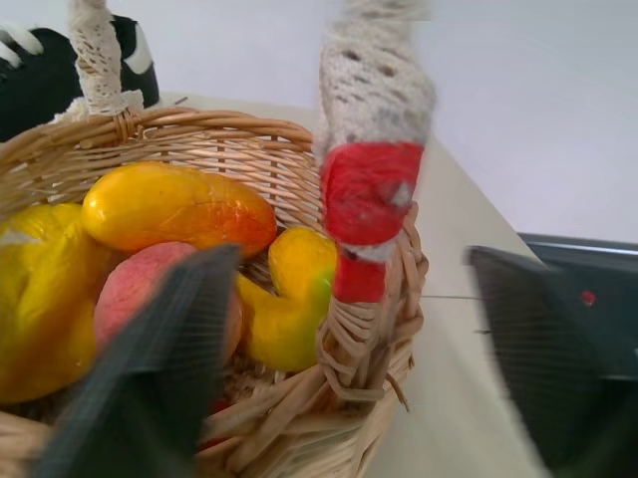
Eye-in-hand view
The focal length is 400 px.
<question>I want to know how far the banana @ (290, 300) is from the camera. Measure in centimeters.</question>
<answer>19.0 cm</answer>
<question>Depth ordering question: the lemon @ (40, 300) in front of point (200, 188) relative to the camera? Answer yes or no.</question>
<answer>yes</answer>
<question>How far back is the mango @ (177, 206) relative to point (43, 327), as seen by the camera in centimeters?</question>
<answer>2.9 cm</answer>
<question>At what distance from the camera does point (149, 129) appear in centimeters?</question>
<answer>23.0 cm</answer>
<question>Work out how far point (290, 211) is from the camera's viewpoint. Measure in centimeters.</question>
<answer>25.0 cm</answer>
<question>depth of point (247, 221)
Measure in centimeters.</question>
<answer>21.3 cm</answer>
